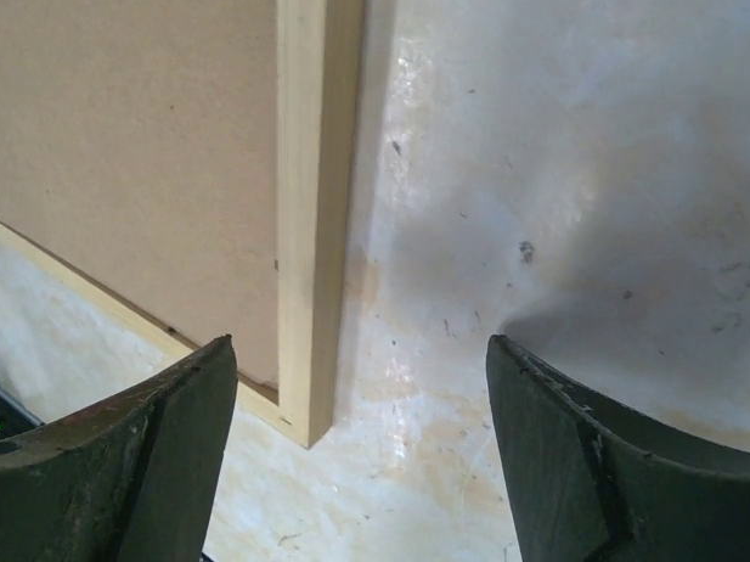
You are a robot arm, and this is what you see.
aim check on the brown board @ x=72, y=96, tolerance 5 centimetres no
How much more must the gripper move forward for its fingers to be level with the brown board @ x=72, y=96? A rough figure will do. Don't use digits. eleven centimetres
